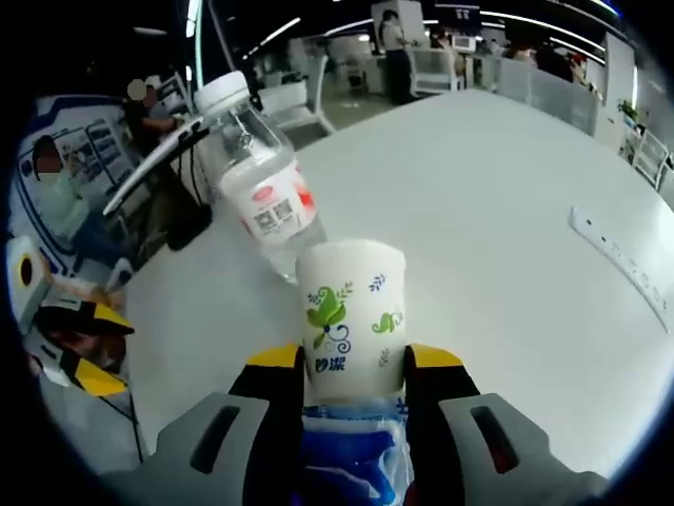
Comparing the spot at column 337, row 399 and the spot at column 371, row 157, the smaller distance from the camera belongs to the spot at column 337, row 399.
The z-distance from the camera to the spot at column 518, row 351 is 11.8 cm.
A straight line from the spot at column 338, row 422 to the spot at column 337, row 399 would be 3.9 cm long.
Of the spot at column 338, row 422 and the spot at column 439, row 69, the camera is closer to the spot at column 338, row 422.
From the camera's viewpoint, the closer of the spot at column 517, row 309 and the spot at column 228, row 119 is the spot at column 228, row 119.
